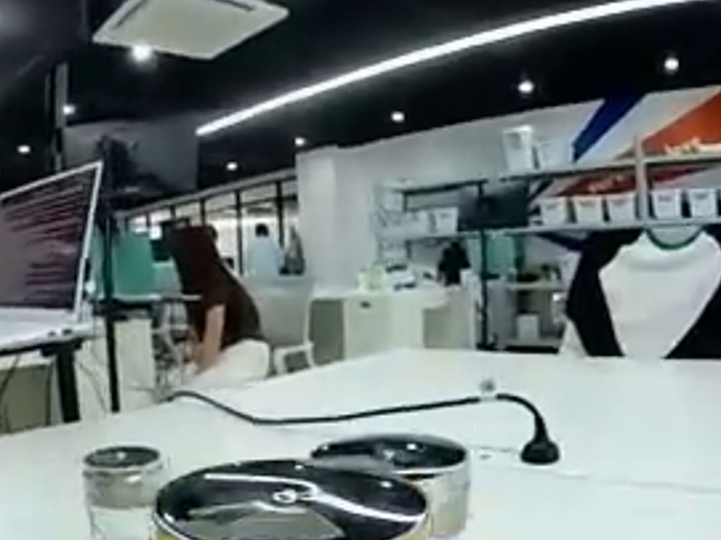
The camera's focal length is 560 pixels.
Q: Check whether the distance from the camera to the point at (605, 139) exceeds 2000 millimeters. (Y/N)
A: Y
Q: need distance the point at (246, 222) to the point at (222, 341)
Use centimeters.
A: 363.5 centimeters
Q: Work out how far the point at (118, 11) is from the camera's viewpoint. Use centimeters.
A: 274.9 centimeters
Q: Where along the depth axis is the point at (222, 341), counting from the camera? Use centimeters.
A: 238.2 centimeters
